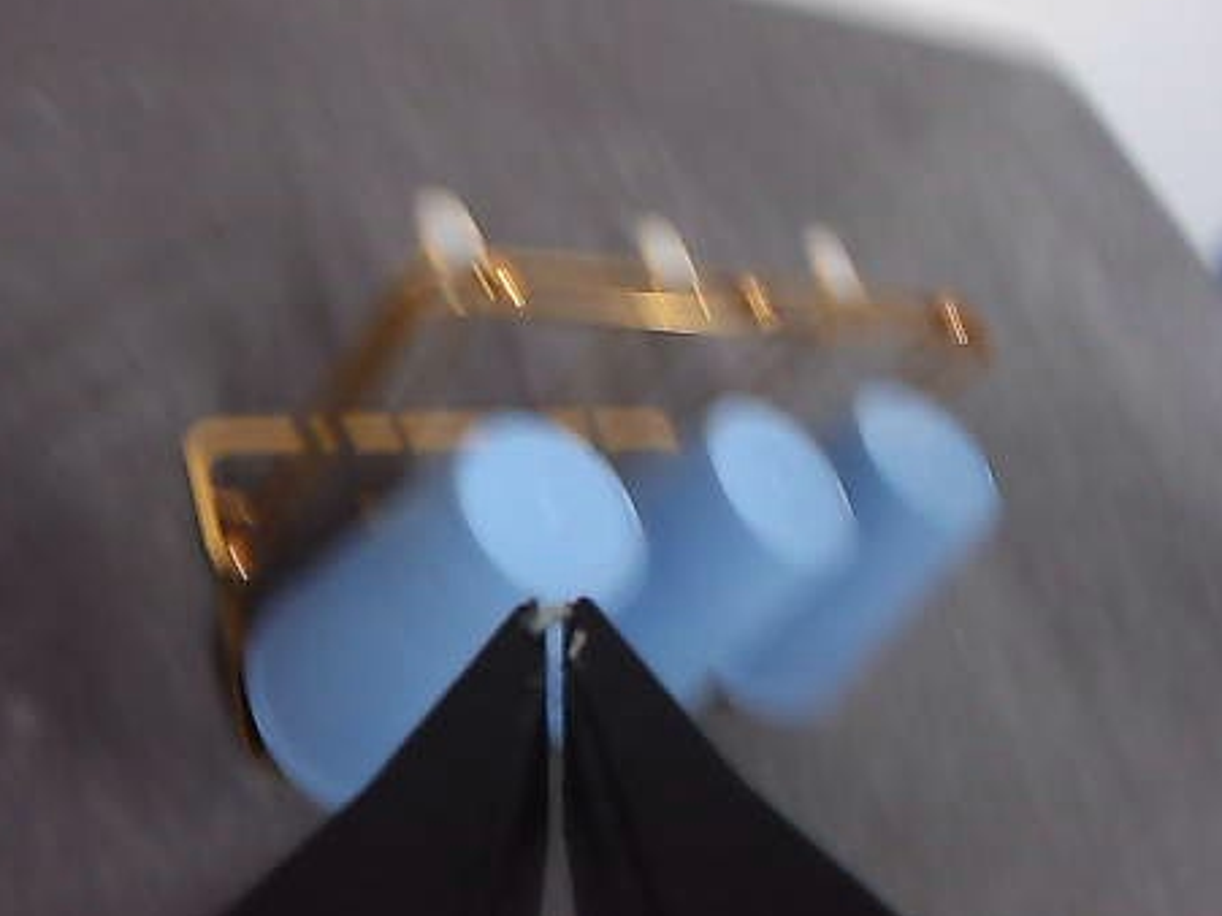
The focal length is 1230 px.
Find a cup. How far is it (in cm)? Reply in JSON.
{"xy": [518, 521], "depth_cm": 31.0}
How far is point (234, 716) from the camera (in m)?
0.405
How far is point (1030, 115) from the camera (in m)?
1.029
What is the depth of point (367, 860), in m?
0.078
